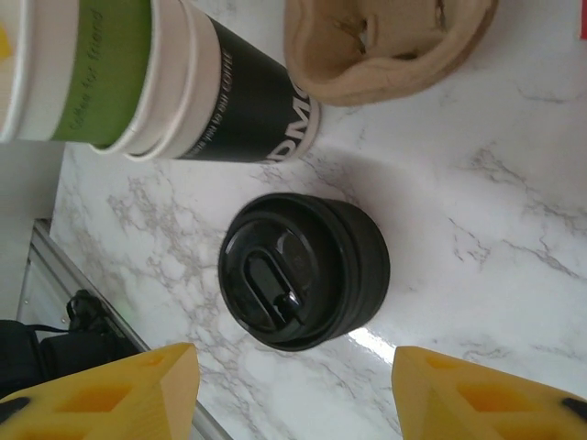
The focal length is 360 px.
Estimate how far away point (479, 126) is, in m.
0.19
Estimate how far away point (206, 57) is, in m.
0.16
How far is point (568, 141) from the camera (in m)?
0.17
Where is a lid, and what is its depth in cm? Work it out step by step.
Pixel: (280, 256)
Endpoints: (264, 201), (296, 338)
Size in pixels = sqrt((296 - 264)**2 + (338 - 201)**2) = 141 px
Real size ~ 7.4 cm
Distance = focal length * real size / size in pixels = 360 * 7.4 / 141 = 18.9 cm
